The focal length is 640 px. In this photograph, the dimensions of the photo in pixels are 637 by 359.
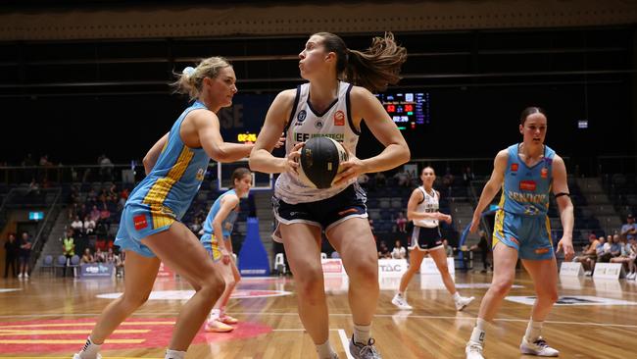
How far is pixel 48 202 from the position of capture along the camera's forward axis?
23.7 meters

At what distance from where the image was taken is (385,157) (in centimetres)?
362

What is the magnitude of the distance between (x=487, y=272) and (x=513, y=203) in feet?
51.2

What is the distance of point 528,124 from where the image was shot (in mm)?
5156

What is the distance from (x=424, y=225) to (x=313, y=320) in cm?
629

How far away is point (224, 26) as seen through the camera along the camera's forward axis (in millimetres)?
23375

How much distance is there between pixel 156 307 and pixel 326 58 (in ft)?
22.4

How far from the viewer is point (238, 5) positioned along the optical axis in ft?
75.8

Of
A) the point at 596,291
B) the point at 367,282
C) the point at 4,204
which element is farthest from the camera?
the point at 4,204

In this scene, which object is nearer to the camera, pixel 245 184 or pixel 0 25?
pixel 245 184

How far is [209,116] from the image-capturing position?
13.0ft

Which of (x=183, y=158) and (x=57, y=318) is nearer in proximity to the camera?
(x=183, y=158)

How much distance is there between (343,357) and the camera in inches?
198

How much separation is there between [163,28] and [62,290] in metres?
12.4

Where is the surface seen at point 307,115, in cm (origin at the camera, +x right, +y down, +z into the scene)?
(-7, -38, 373)

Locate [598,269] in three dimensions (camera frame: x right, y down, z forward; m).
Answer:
(7.47, 2.39, 16.98)

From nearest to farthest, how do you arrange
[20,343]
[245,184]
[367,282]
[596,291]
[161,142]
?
[367,282] < [161,142] < [20,343] < [245,184] < [596,291]

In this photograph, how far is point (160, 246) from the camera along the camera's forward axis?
3.77 m

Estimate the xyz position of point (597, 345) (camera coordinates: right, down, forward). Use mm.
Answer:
(2409, 1435, 5500)

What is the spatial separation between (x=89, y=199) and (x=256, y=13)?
9.27 m

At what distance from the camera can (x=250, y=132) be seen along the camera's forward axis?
21.1 metres

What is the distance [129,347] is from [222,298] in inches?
65.9
